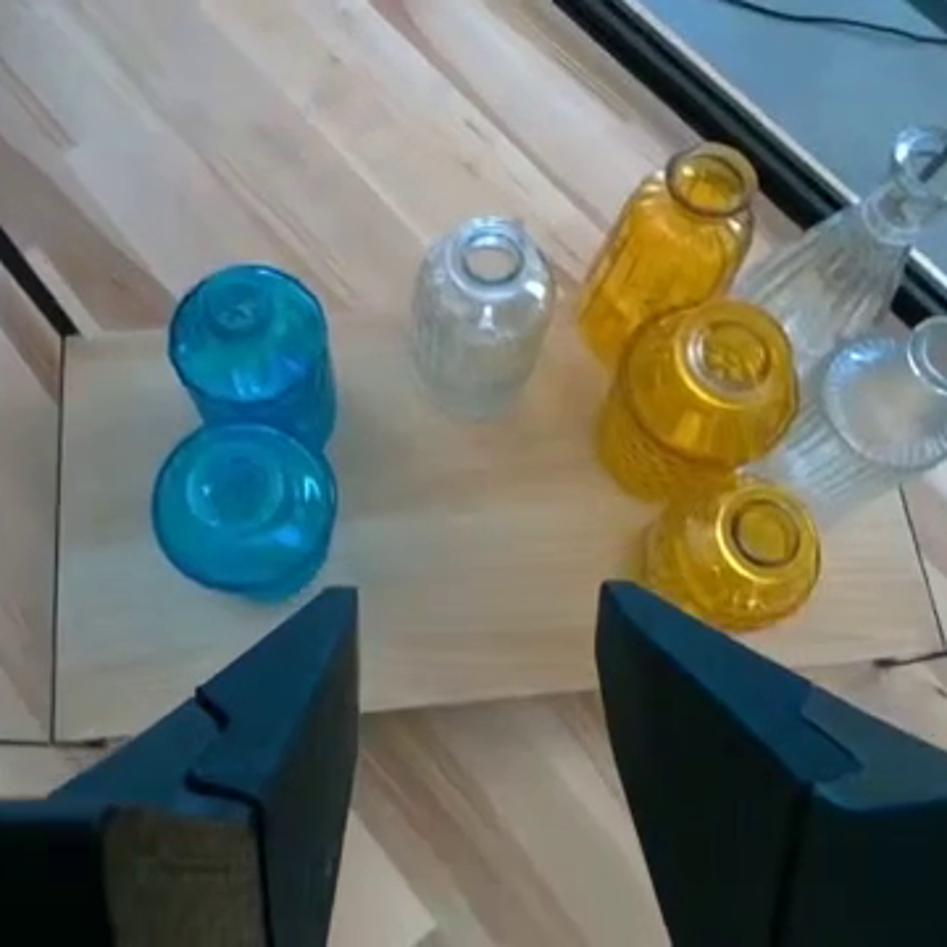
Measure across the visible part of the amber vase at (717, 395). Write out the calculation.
Physical span ≈ 7.7 cm
Endpoints: (603, 412), (795, 384)
Span in the image = √((795 − 603)² + (412 − 384)²) = 194 px
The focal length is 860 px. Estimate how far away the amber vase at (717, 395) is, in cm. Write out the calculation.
Distance = focal length × physical span / span in the image = 860 × 7.7 / 194 = 34.1 cm
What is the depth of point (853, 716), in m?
0.070
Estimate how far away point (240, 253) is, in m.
0.499
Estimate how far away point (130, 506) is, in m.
0.404
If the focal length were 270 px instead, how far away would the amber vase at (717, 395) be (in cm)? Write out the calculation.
Distance = focal length × physical span / span in the image = 270 × 7.7 / 194 = 10.7 cm
